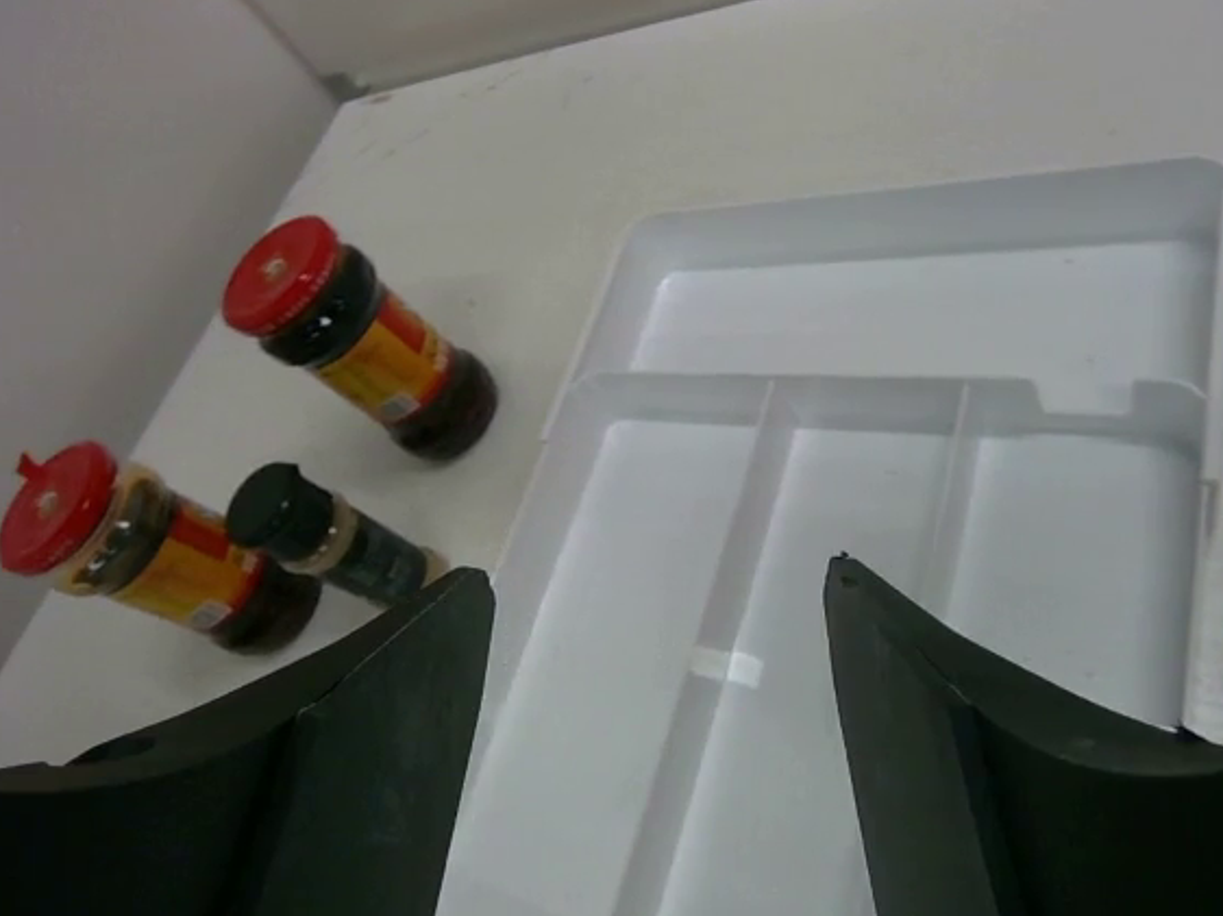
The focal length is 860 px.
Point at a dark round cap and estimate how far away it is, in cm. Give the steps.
Position in the image: (281, 512)
Edges: (235, 491), (327, 531)
Apparent size = √((327 − 235)² + (531 − 491)²) = 100 px
Physical size ≈ 4.3 cm
Depth = focal length × physical size / apparent size = 860 × 4.3 / 100 = 37.0 cm
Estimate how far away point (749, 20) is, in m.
0.555
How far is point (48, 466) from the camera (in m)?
0.394
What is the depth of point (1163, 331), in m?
0.329
